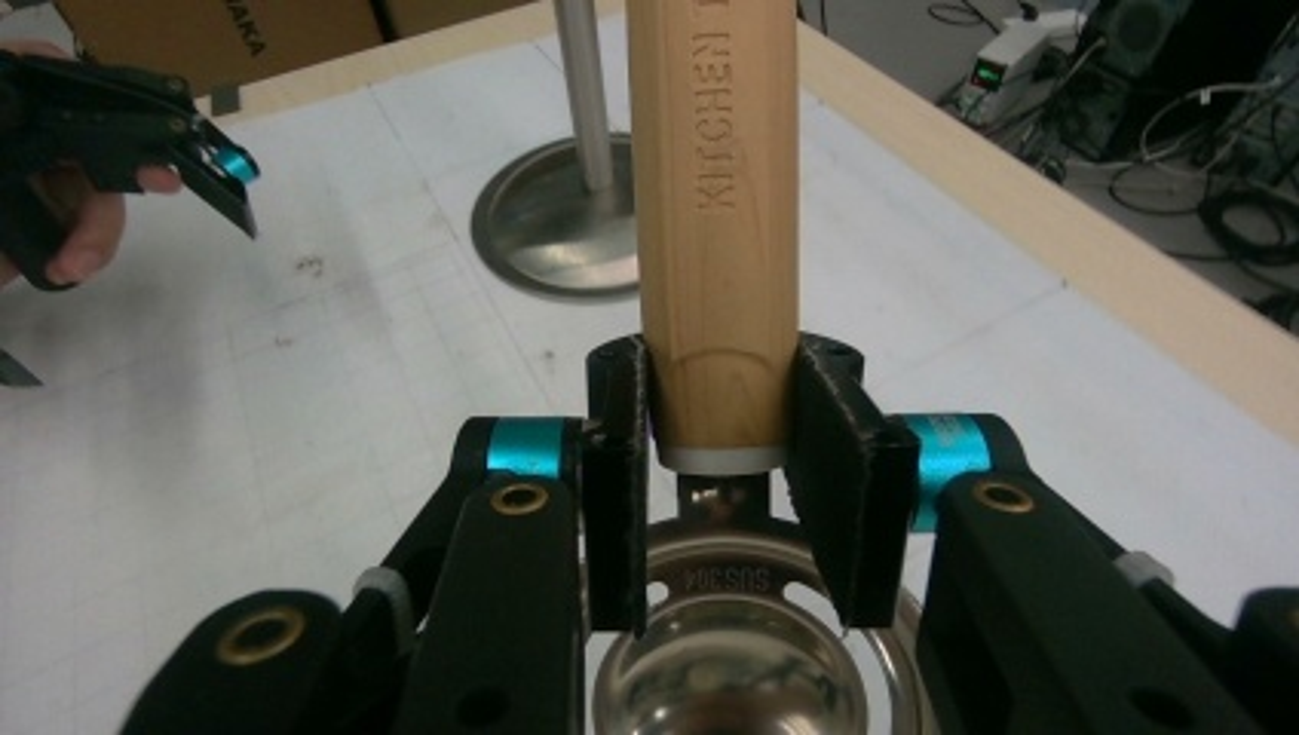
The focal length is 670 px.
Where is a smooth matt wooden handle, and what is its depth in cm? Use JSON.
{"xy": [721, 215], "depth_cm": 9.6}
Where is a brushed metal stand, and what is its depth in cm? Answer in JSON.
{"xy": [559, 231], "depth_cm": 36.4}
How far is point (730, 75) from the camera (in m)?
0.09
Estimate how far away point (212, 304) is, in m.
0.35
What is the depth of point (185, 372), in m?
0.32
